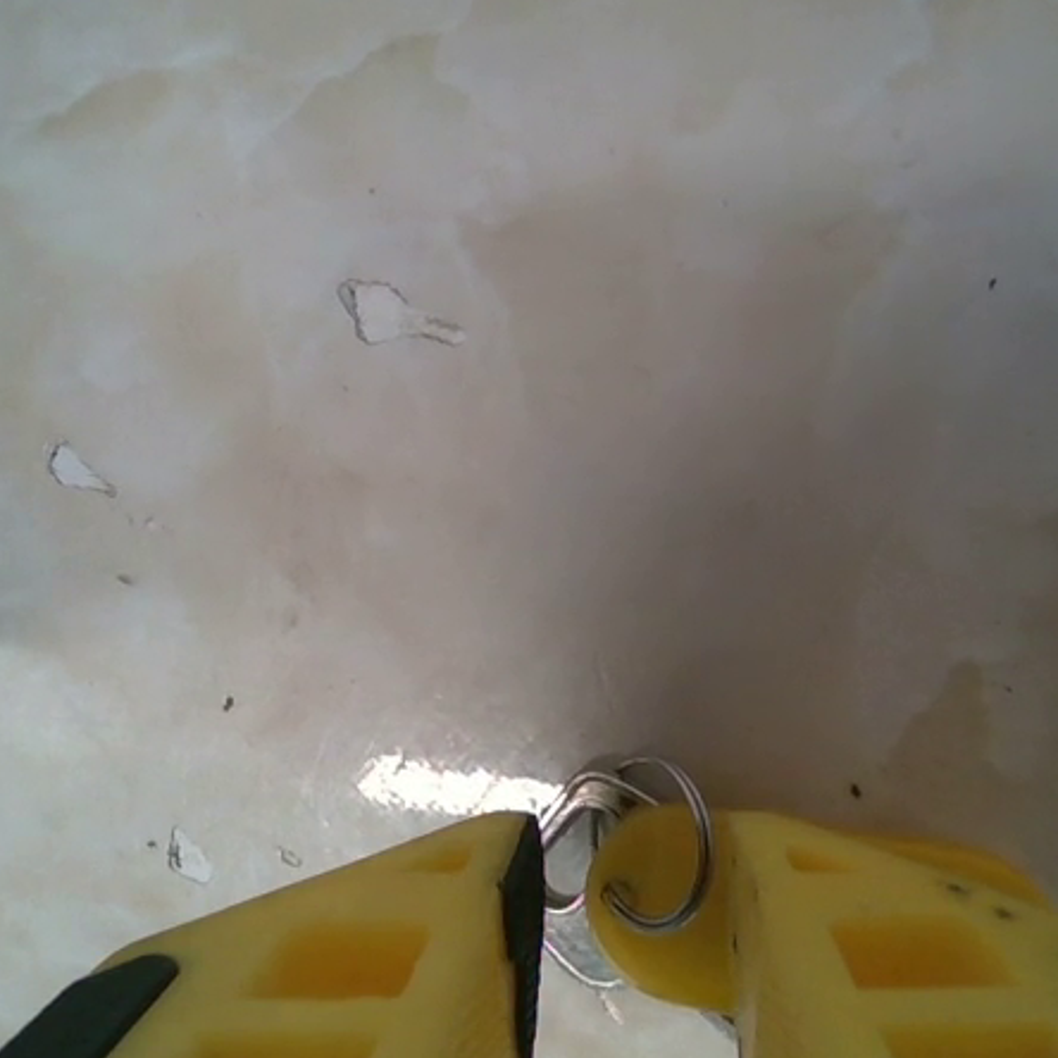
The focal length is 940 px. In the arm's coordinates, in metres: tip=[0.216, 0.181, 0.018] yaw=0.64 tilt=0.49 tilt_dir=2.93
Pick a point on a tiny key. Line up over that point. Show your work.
Tiny key: at (661, 935)
Going straight down, the gripper lands at: (654, 824)
Offset right in the picture ~ 0.002 m
Offset up in the picture ~ -0.011 m
Picture right, in the arm's axes = (cos(yaw), sin(yaw)) = (cos(0.64), sin(0.64)) = (0.802, 0.597)
Picture up, in the arm's axes = (-sin(yaw), cos(yaw)) = (-0.597, 0.802)
Move = offset right * picture right + offset up * picture up = 0.002 * (0.802, 0.597) + (-0.011) * (-0.597, 0.802) = (0.008, -0.008) m
New position = tip + move = (0.216, 0.181) + (0.008, -0.008) = (0.224, 0.173) m
Length of the move = sqrt(0.008**2 + (-0.008)**2) = 0.011 m
Lined up before moving (within 0.02 m)? 0.011 < 0.02, so yes
